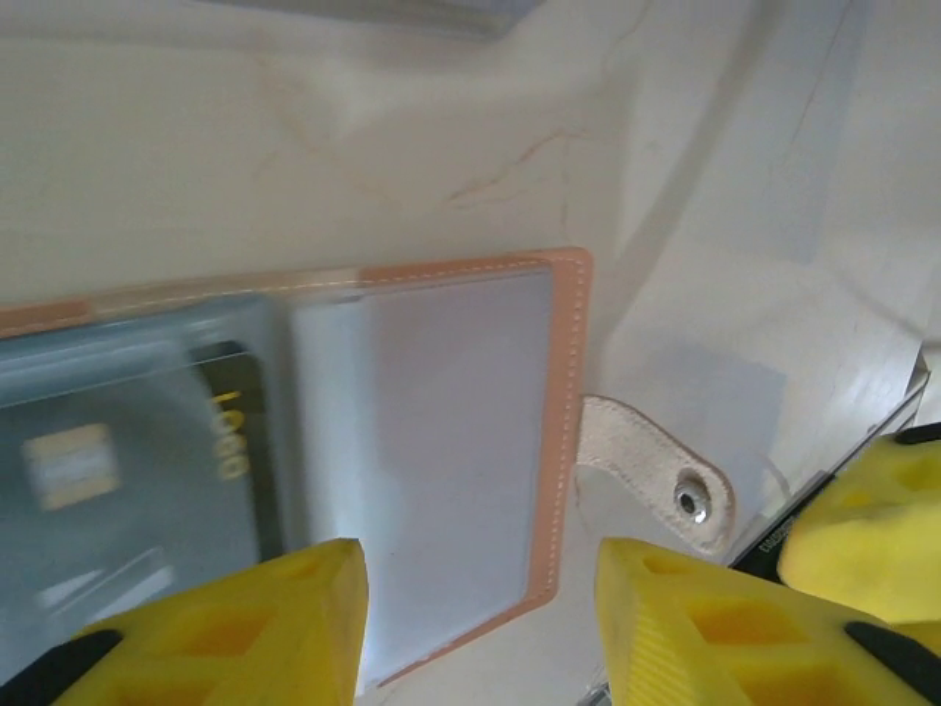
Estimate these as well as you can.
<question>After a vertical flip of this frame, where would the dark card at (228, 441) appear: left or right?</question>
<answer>Left</answer>
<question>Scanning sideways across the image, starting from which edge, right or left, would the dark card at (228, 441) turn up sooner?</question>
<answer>Left</answer>
